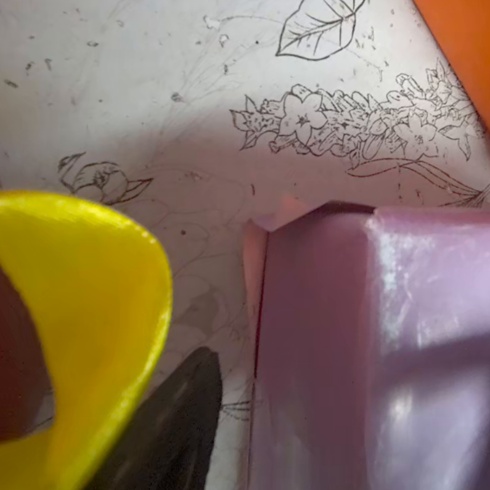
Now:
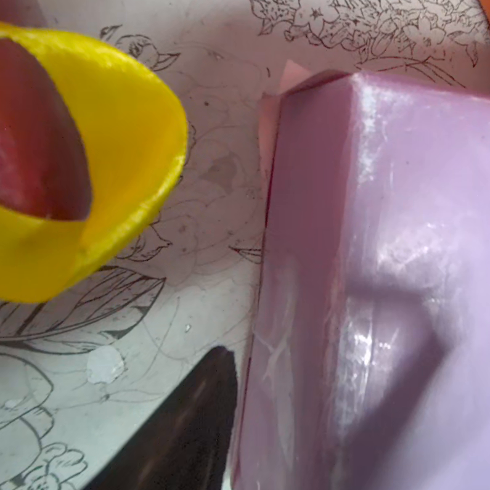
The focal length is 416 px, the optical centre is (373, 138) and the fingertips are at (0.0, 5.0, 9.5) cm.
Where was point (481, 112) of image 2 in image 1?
out of view
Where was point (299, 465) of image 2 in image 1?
out of view
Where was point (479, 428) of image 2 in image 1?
out of view
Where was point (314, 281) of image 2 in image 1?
[330, 481]
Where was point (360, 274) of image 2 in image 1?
[391, 474]
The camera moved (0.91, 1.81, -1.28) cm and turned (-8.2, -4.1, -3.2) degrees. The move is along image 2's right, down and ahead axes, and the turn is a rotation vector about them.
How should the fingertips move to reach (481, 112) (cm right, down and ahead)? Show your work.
Match in image 1: out of view, so can't triangulate
Estimated depth: about 11.2 cm
Right of the camera = (x - centre x) * depth / focal length = (481 - 373) * 11.2 / 416 = 2.9 cm
Down from the camera = (y - centre y) * depth / focal length = (112 - 138) * 11.2 / 416 = -0.7 cm
From the fingertips = (right, down, depth) - fingertips = (2.9, -0.7, 11.2) - (0.0, 5.0, 9.5) = (2.9, -5.7, 1.7) cm
Between the fingers? no
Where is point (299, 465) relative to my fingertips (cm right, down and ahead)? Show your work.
Match in image 1: out of view, so can't triangulate
Estimated depth: about 10.0 cm
Right of the camera: about -1.8 cm
Down from the camera: about 7.4 cm
From the fingertips = (right, down, depth) - fingertips = (-1.8, 7.4, 10.0) - (0.0, 5.0, 9.5) = (-1.8, 2.4, 0.5) cm
Between the fingers? no
